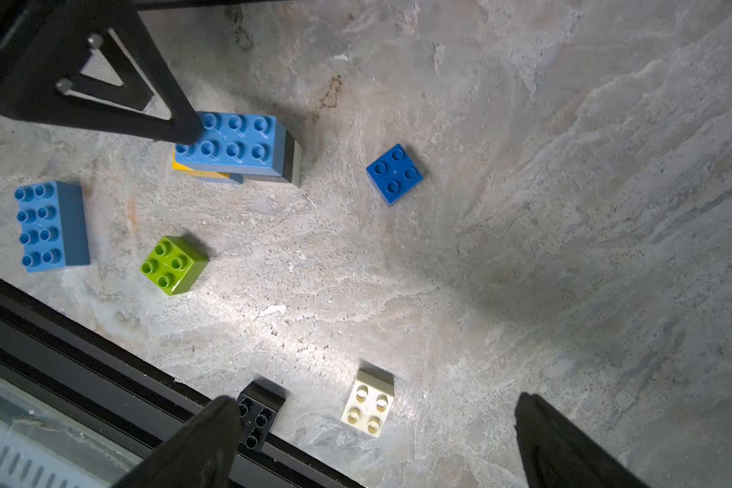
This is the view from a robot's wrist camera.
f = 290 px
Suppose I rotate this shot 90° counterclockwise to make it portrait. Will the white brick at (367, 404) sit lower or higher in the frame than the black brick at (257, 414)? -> higher
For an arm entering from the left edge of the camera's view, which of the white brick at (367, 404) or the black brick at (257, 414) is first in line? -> the black brick
